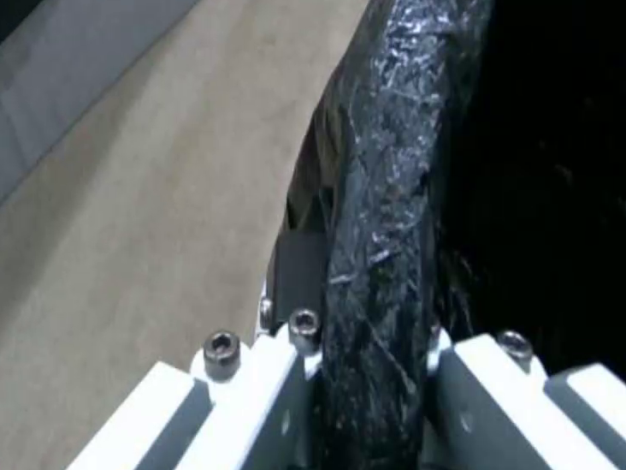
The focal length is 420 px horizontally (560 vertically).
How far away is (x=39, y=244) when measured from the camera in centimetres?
60.3

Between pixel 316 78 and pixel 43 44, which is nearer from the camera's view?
pixel 43 44

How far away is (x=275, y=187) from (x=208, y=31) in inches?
14.58

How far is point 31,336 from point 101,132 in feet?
0.979

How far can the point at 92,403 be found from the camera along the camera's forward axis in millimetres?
498

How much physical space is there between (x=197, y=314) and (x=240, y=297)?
6.0cm

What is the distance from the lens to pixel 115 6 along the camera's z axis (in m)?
0.726

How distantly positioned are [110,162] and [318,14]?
0.494 metres

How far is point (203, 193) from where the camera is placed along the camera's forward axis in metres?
0.660

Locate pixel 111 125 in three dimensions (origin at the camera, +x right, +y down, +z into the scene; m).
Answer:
(-0.358, -0.146, 0.728)

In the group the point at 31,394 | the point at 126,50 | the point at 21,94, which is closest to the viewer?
the point at 31,394

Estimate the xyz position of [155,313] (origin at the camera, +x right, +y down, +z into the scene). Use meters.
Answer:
(-0.212, 0.079, 0.558)

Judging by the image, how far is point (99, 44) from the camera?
2.361ft

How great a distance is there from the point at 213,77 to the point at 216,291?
0.365m

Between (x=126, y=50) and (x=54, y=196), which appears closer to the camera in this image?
(x=54, y=196)

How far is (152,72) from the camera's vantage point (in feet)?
2.621

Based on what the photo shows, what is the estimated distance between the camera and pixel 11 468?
459 mm

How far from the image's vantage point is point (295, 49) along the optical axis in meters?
0.843

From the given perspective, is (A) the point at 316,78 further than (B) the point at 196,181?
Yes

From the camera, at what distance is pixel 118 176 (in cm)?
67.2

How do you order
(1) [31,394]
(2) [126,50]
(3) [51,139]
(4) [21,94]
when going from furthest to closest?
1. (2) [126,50]
2. (3) [51,139]
3. (4) [21,94]
4. (1) [31,394]

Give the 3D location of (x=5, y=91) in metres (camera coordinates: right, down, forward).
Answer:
(-0.447, -0.157, 0.587)

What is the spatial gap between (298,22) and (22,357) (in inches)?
26.64
